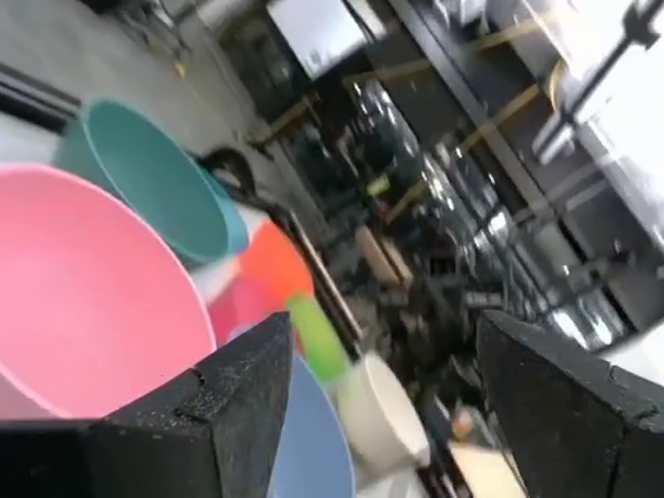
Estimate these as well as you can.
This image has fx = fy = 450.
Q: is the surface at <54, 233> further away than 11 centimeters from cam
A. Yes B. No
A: A. Yes
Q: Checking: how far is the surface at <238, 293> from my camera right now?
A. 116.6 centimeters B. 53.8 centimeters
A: B. 53.8 centimeters
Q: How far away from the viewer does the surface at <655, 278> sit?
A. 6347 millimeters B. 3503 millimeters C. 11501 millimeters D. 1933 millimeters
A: B. 3503 millimeters
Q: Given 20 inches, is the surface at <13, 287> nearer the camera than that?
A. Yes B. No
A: A. Yes
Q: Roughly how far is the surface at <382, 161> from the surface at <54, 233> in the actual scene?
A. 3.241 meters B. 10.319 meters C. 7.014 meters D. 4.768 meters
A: D. 4.768 meters
